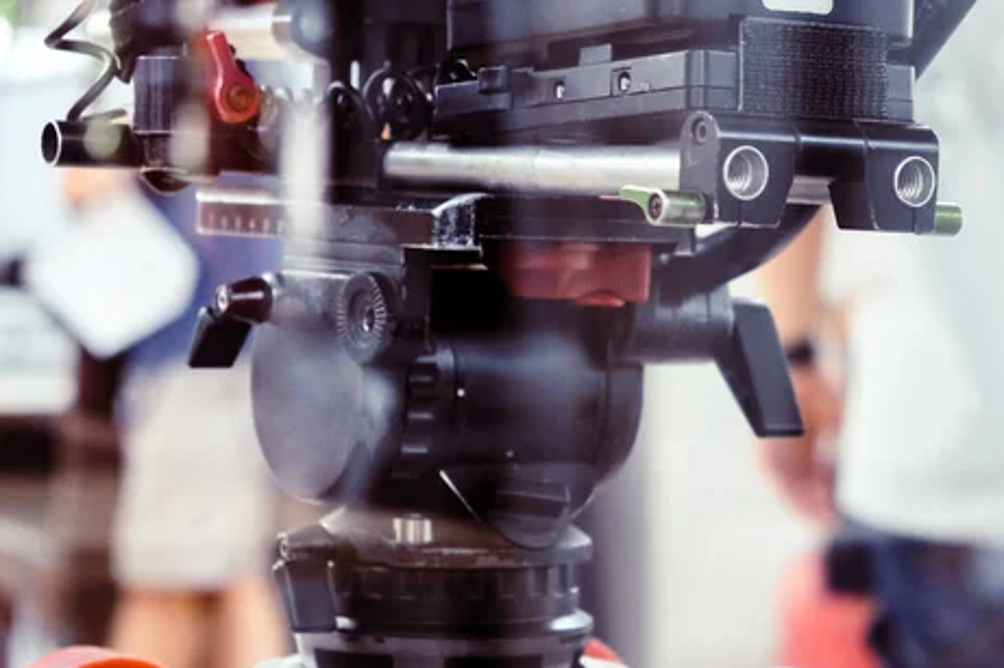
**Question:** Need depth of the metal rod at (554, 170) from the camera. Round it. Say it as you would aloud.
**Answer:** Forty-two inches

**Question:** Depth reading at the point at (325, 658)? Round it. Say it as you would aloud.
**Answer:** Forty-seven inches

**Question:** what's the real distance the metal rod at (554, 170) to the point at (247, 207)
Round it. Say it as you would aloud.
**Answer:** Seven inches

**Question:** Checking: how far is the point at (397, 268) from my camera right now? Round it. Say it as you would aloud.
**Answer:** Forty-four inches

